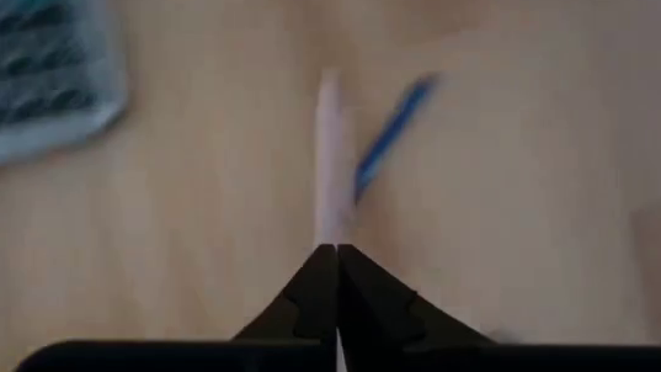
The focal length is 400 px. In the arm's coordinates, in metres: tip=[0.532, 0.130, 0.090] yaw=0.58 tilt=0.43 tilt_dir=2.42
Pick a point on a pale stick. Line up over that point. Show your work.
Pale stick: pixel (329, 223)
Where the gripper would land: (348, 246)
Error right in the image ≈ -0.010 m
Error up in the image ≈ 0.011 m
Image right, in the arm's axes = (cos(yaw), sin(yaw)) = (cos(0.58), sin(0.58)) = (0.836, 0.548)
Image up, in the arm's axes = (-sin(yaw), cos(yaw)) = (-0.548, 0.836)
Move = error right × image right + error up × image up = -0.010 × (0.836, 0.548) + 0.011 × (-0.548, 0.836) = (-0.014, 0.004) m
New position = tip + move = (0.532, 0.130) + (-0.014, 0.004) = (0.518, 0.134) m
Distance to move = √((-0.014)² + 0.004²) = 0.015 m
Lined up already (within 0.02 m)? 0.015 < 0.02, so yes
